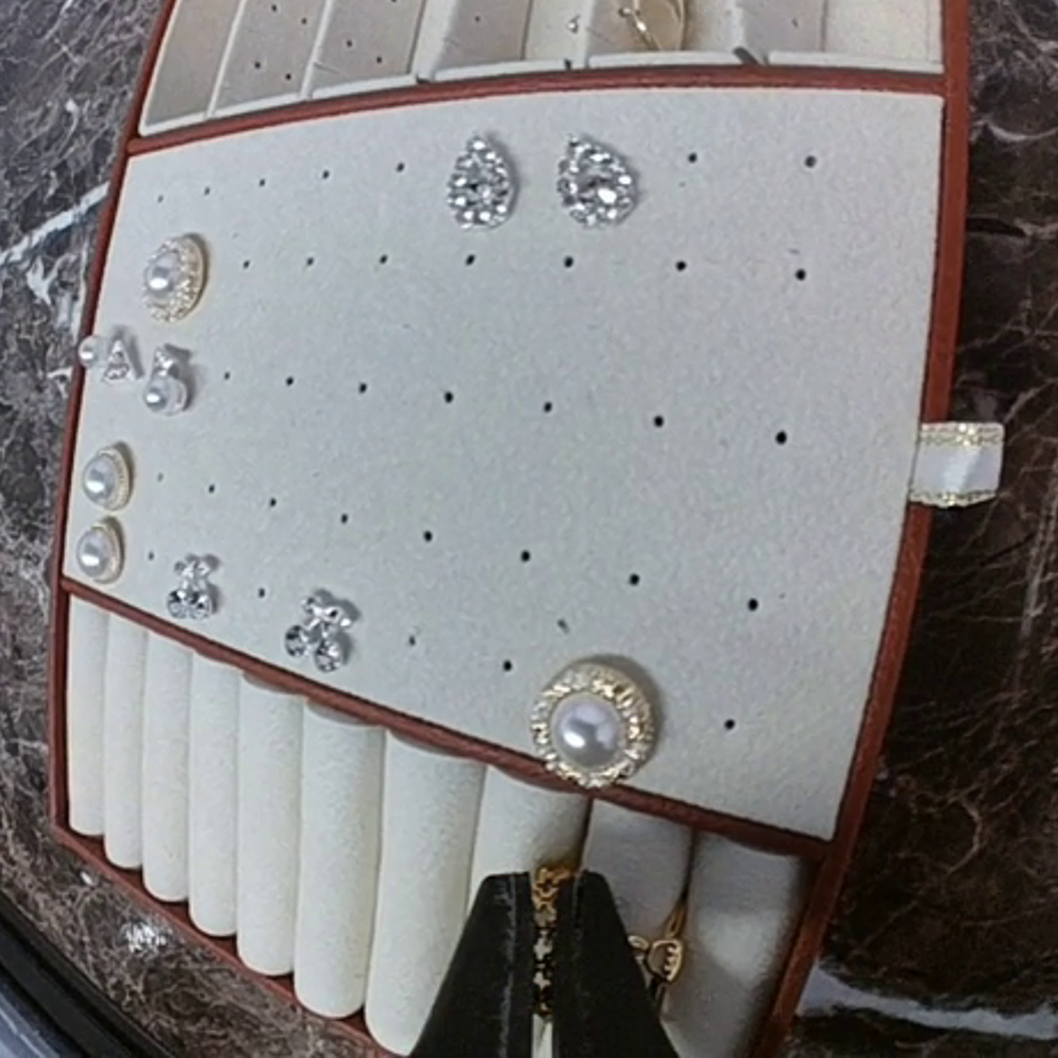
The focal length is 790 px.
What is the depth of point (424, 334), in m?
0.103
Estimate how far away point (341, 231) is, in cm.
11.0
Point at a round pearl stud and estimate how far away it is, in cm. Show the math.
Location: (594, 714)
Opposite edges: (550, 684), (637, 770)
Apparent size = √((637 − 550)² + (770 − 684)²) = 122 px
Real size ≈ 1.5 cm
Depth = focal length × real size / apparent size = 790 × 1.5 / 122 = 9.7 cm
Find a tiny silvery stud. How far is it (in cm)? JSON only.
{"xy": [318, 638], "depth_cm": 11.1}
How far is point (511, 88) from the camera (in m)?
0.098
